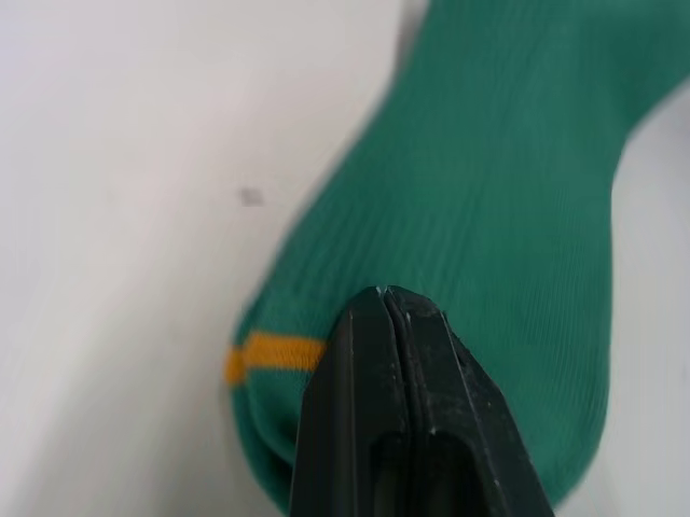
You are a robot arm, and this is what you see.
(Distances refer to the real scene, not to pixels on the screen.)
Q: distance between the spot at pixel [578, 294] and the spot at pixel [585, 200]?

3.4 cm

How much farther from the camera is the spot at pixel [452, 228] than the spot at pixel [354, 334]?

4.4 cm

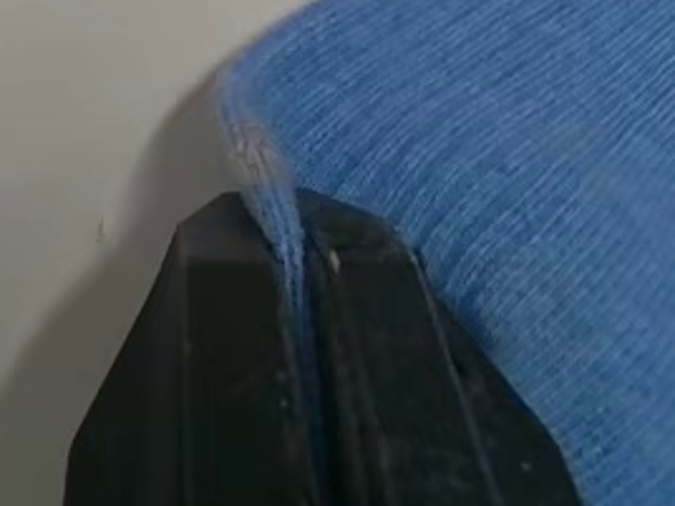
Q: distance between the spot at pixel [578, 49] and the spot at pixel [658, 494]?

4.9 cm

